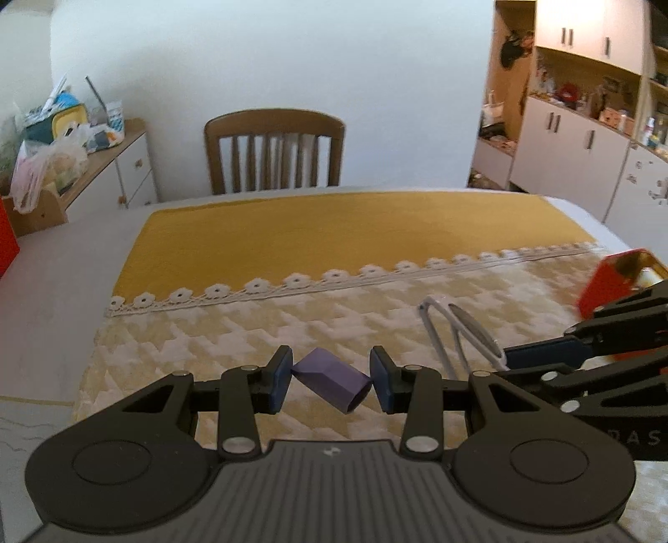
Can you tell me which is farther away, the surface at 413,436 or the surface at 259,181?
The farther one is the surface at 259,181.

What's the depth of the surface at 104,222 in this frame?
Around 34.7 cm.

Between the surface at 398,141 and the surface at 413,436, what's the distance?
roughly 118.3 cm

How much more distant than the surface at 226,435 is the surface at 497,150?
That's about 227.0 cm.

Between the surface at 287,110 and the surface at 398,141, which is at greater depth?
The surface at 398,141, it's more distant.

